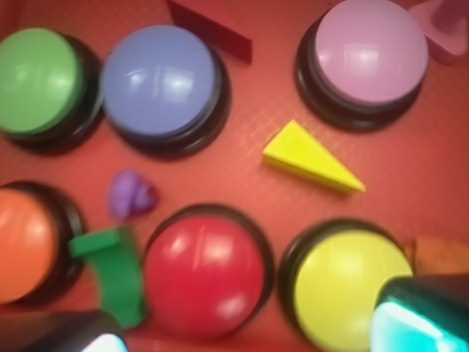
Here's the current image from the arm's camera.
Measured from the camera, the wedge is 19.8 cm away.
In reality, the pink button at 370,50 is 7.2 cm wide.
The distance of the yellow button at 350,292 from the wedge at 310,158 is about 8.2 cm.
The estimated depth of the pink button at 370,50 from the camera is 19.6 cm.
